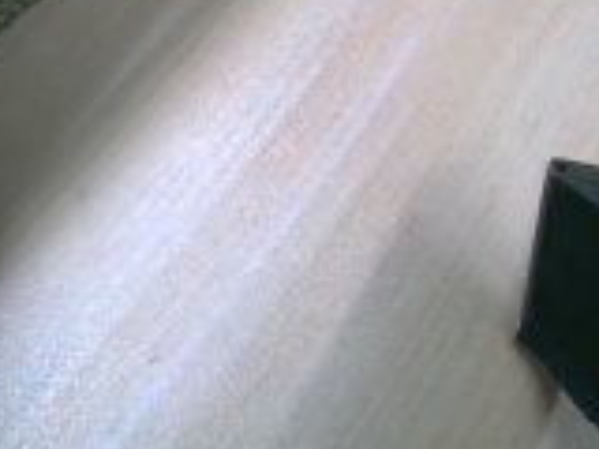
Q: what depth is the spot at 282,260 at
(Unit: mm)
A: 109 mm
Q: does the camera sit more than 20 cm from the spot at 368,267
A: No
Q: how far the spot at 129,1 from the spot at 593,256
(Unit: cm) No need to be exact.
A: 7 cm
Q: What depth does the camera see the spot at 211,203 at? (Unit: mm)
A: 110 mm
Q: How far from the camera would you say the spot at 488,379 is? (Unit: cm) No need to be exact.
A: 11 cm
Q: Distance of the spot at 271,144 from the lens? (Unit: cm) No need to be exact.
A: 12 cm
